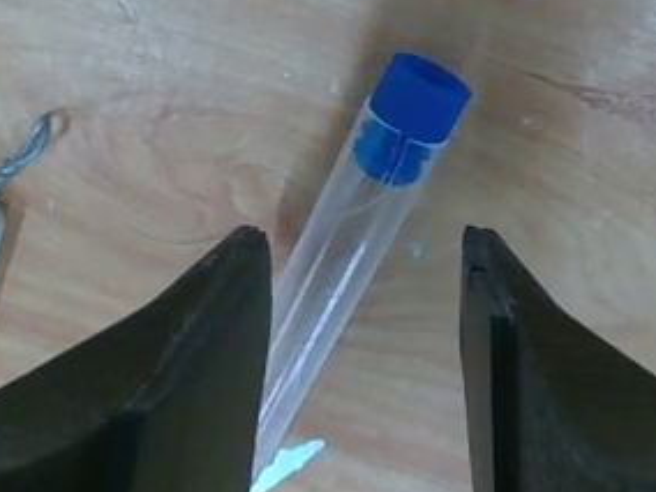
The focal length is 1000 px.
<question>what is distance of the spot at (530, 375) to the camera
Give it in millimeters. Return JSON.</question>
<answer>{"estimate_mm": 90}</answer>
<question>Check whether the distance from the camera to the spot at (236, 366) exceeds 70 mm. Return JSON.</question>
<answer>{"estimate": true}</answer>
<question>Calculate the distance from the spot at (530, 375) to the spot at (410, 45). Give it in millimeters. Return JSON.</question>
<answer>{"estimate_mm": 70}</answer>
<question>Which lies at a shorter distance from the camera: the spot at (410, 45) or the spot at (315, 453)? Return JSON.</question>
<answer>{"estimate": "spot at (410, 45)"}</answer>
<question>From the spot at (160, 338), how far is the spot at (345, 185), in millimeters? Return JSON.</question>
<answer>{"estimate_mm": 60}</answer>
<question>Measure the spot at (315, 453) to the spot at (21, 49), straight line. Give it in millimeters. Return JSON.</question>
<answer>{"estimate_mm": 85}</answer>
